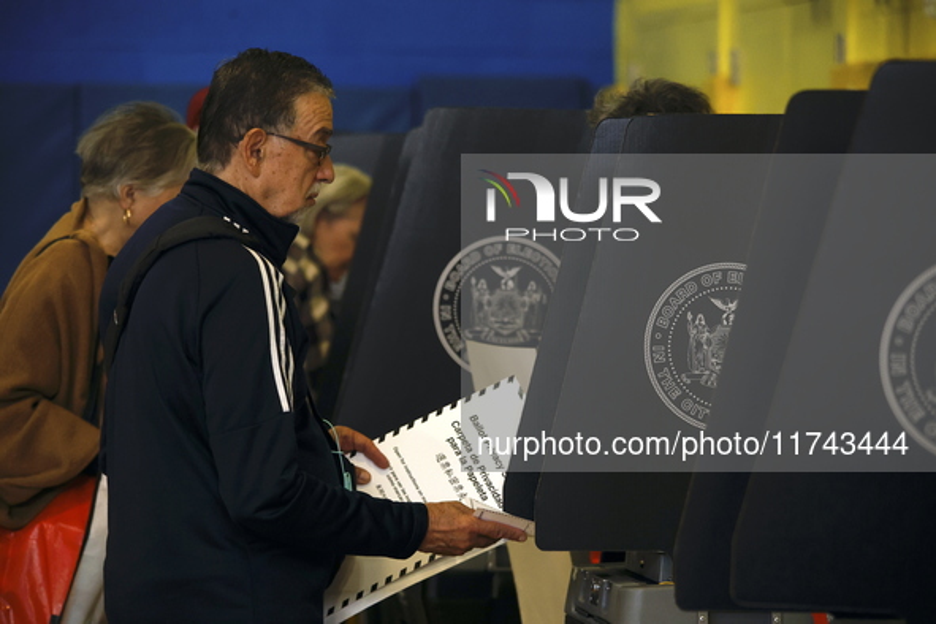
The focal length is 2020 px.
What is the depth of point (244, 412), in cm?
231.6
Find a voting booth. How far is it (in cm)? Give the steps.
Position in the image: (749, 330)
Edge pixels: (688, 605), (825, 92)
Size in the image = √((825 − 688)² + (605 − 92)²) = 531 px
Actual size ≈ 56.4 cm
Depth = focal length × actual size / size in the image = 2020 × 56.4 / 531 = 214.6 cm
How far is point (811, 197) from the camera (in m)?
2.12
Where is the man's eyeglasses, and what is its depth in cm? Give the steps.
Position in the image: (308, 146)
Edge pixels: (268, 132), (330, 152)
Size in the image = √((330 − 268)² + (152 − 132)²) = 65 px
Actual size ≈ 8.0 cm
Depth = focal length × actual size / size in the image = 2020 × 8.0 / 65 = 248.6 cm
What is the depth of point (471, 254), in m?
3.48
